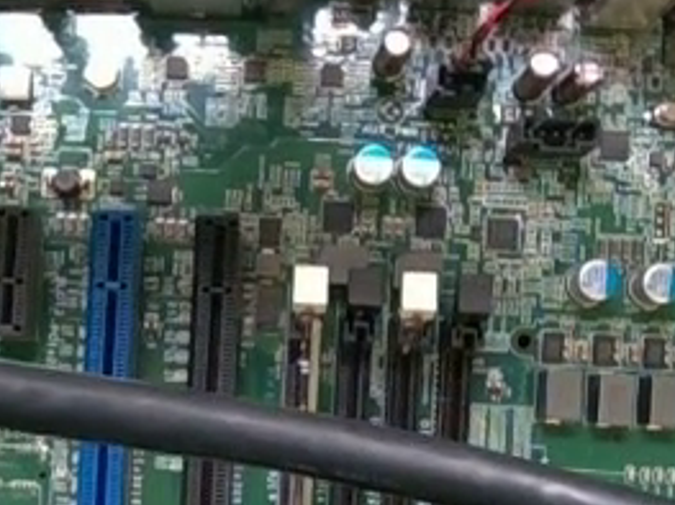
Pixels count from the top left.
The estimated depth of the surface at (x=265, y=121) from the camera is twenty-one centimetres.
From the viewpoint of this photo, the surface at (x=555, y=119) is twenty-one centimetres away.
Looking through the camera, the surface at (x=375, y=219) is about twenty-one centimetres away.
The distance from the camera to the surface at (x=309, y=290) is nineteen centimetres.
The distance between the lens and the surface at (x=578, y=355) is twenty-one centimetres.
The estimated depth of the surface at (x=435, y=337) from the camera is twenty-one centimetres.
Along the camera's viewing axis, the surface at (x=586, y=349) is twenty-one centimetres out.
